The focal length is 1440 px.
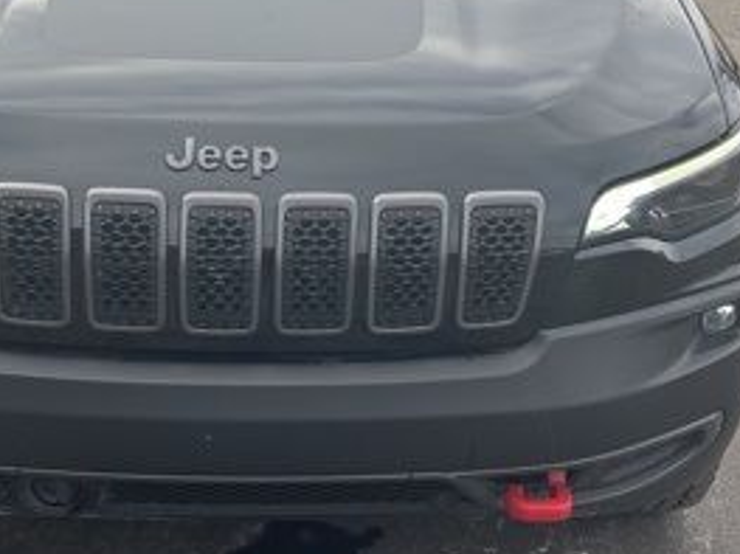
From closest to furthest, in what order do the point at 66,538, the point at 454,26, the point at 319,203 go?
1. the point at 319,203
2. the point at 454,26
3. the point at 66,538

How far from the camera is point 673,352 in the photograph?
2.53 metres

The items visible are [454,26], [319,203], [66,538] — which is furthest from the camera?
[66,538]

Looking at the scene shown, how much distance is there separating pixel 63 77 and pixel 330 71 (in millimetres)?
462

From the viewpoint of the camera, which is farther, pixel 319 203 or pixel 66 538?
pixel 66 538

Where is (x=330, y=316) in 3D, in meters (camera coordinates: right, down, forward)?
(-0.06, 0.06, 2.33)

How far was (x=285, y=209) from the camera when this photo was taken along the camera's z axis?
229 centimetres

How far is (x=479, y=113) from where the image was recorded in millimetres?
2424

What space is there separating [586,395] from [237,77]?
793 mm

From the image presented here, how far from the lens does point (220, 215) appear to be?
2281 mm

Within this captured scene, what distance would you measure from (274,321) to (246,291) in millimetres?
70

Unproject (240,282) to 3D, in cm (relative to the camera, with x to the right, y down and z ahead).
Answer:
(-21, 1, 230)

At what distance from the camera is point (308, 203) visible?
2.29 m

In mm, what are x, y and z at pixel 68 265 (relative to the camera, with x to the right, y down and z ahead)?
(-484, -18, 2294)

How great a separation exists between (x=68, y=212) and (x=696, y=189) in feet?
3.61

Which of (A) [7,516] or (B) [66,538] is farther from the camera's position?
(B) [66,538]

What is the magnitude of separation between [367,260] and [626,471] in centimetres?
65

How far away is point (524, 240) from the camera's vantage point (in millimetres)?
2375

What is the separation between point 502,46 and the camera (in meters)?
2.64

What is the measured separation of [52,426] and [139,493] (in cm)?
21

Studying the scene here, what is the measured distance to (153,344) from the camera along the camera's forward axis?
2.35 meters

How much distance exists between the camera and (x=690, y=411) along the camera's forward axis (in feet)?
8.46
